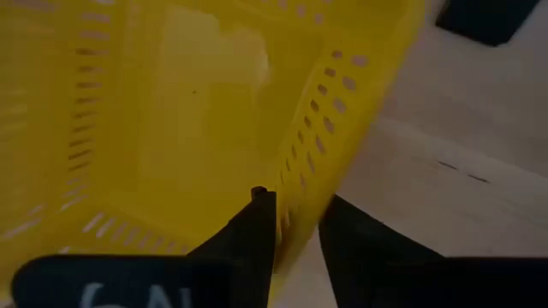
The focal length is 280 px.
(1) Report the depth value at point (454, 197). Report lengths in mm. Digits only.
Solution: 121
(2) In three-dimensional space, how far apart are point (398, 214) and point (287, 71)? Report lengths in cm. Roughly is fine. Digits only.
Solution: 8
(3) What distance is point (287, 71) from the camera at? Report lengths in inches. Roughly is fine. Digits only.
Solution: 4
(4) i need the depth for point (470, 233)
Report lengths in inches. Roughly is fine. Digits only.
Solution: 5
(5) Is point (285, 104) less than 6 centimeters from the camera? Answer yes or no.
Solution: No
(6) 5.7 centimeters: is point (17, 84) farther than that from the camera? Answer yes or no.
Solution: Yes
